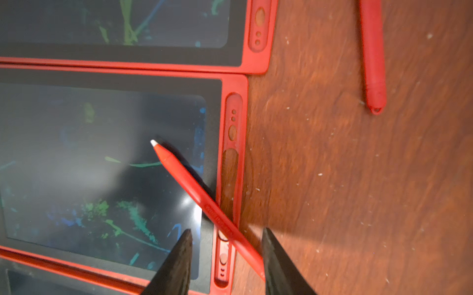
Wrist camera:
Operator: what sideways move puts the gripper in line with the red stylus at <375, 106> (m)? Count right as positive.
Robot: 0.074
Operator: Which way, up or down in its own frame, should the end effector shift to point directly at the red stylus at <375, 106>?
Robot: up
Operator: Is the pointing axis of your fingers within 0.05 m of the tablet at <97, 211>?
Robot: No
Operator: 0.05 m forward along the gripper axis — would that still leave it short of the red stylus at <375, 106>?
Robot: No
